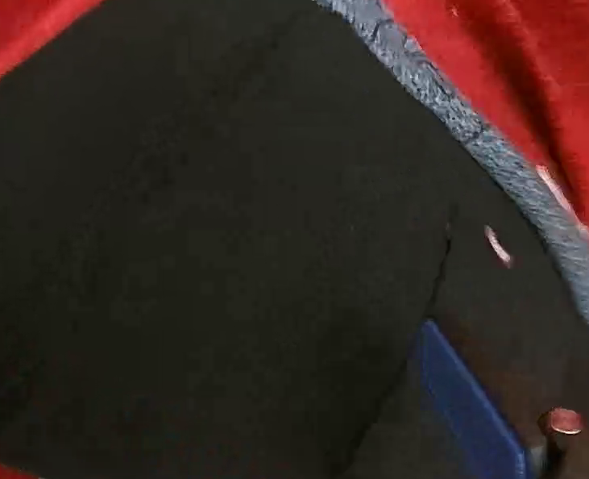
[request] Depth reading at the surface at (202, 224)?
1) 3.1 cm
2) 24.3 cm
3) 6.1 cm
4) 12.2 cm
[reply] 4) 12.2 cm
[request] Depth reading at the black folded fabric pants at (181, 237)?
1) 5.4 cm
2) 11.8 cm
3) 25.9 cm
4) 56.9 cm
[reply] 2) 11.8 cm
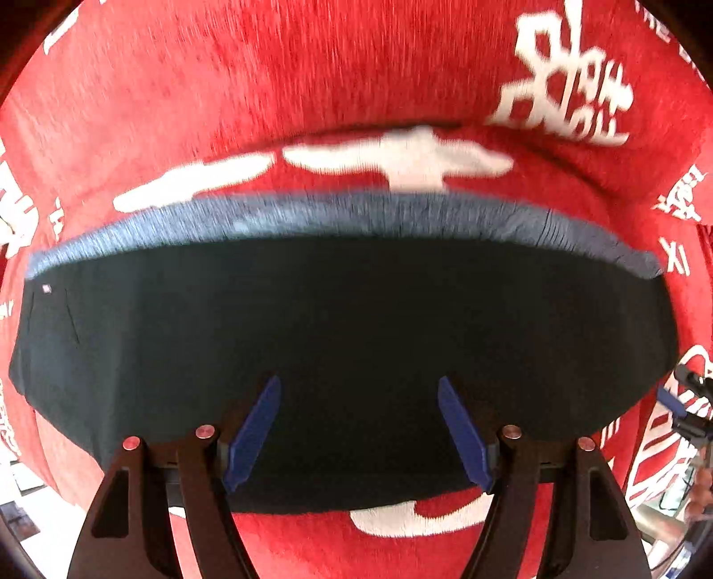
[request] Depth reading at the surface at (245, 152)?
1) 12.4 cm
2) 6.0 cm
3) 8.6 cm
4) 17.8 cm
[reply] 4) 17.8 cm
[request] Depth reading at the surface at (232, 356)?
1) 14.1 cm
2) 9.6 cm
[reply] 1) 14.1 cm
